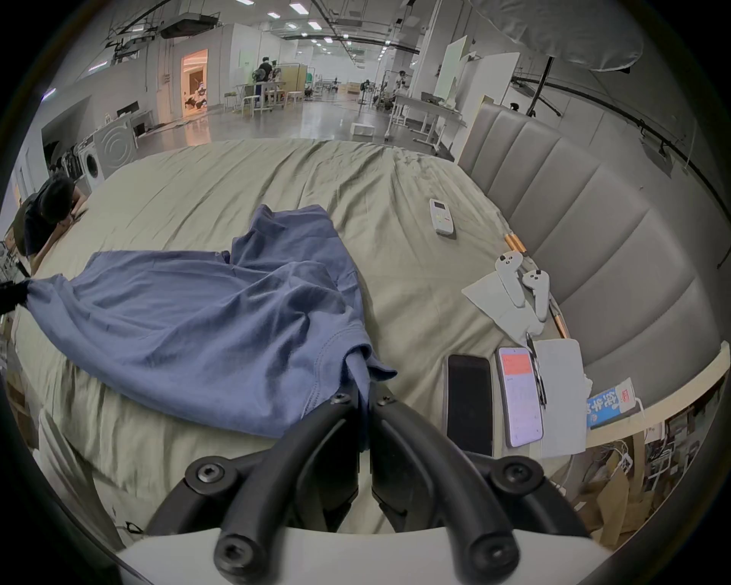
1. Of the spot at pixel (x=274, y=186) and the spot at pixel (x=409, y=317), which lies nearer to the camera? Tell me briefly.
The spot at pixel (x=409, y=317) is nearer.
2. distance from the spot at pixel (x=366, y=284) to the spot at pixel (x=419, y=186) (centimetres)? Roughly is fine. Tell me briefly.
Roughly 42 centimetres in a straight line.
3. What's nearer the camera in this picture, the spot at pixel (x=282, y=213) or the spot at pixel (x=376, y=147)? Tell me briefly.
Looks like the spot at pixel (x=282, y=213).
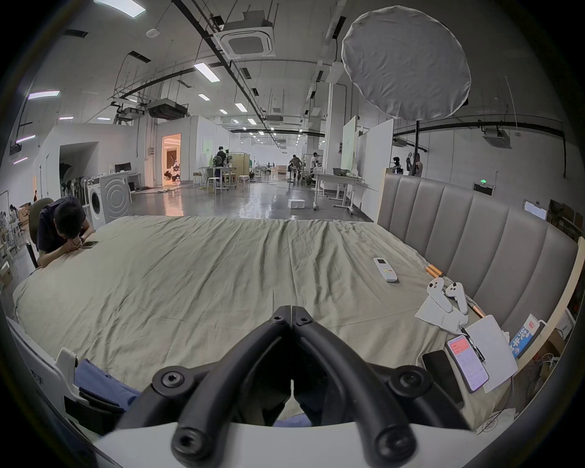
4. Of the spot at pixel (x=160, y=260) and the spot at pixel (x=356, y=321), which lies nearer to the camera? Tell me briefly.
The spot at pixel (x=356, y=321) is nearer.
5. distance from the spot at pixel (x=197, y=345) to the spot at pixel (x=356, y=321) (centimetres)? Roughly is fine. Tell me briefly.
Roughly 35 centimetres in a straight line.
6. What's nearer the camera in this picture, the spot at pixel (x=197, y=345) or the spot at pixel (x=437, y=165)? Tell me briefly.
Looks like the spot at pixel (x=197, y=345).
